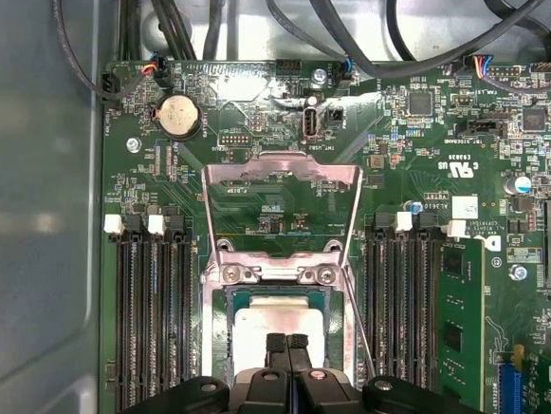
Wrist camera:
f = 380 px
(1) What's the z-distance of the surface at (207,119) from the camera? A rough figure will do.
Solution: About 19 centimetres
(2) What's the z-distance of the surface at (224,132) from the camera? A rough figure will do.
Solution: About 19 centimetres
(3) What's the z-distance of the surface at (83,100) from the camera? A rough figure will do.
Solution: About 18 centimetres
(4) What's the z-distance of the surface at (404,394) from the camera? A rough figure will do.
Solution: About 10 centimetres
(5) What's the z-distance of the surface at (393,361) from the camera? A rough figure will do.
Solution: About 19 centimetres
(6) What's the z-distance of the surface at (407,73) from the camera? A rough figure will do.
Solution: About 19 centimetres
